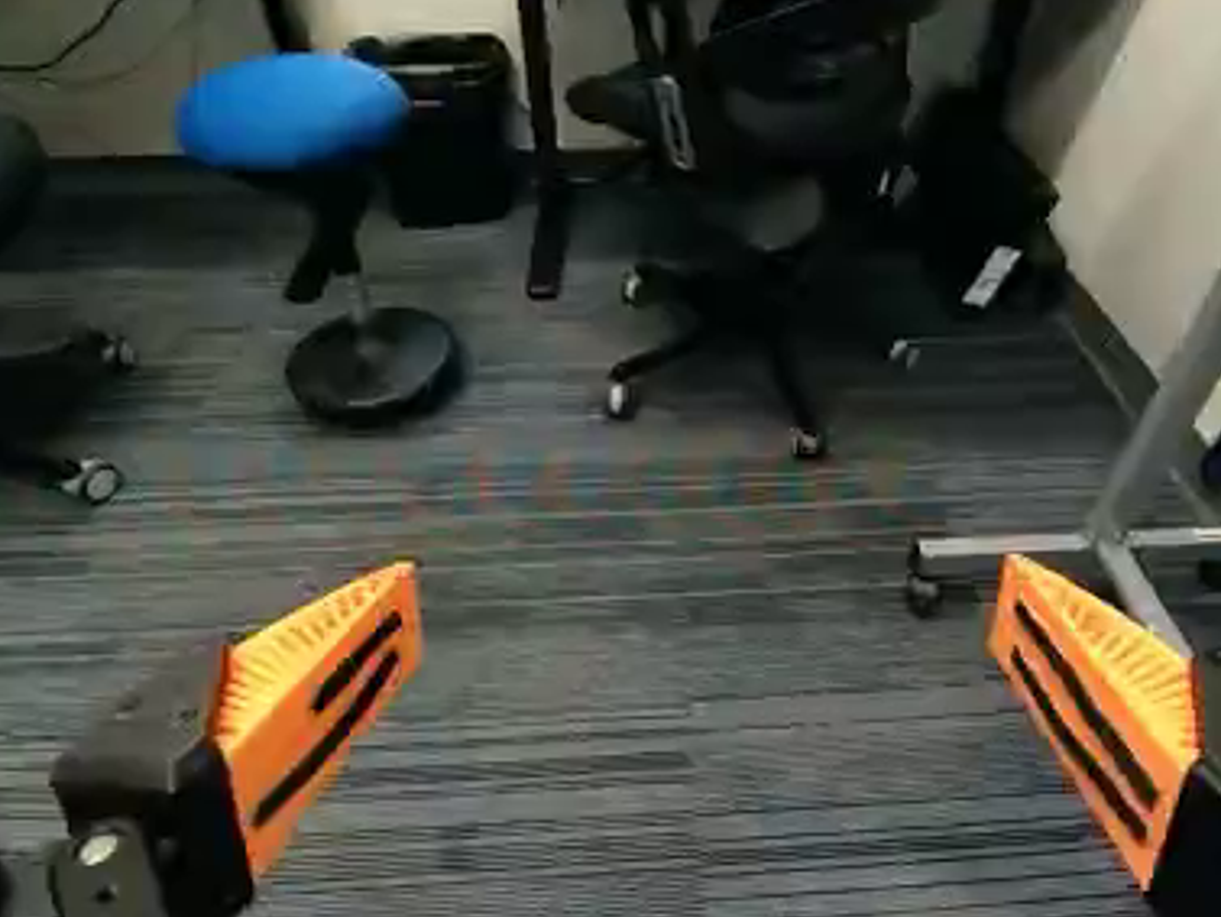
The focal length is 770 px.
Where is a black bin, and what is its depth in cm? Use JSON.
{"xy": [448, 170], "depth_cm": 192.2}
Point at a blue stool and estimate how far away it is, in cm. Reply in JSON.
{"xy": [289, 121], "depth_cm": 106.4}
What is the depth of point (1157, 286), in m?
1.419
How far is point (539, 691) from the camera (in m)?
1.050
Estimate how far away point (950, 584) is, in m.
1.188
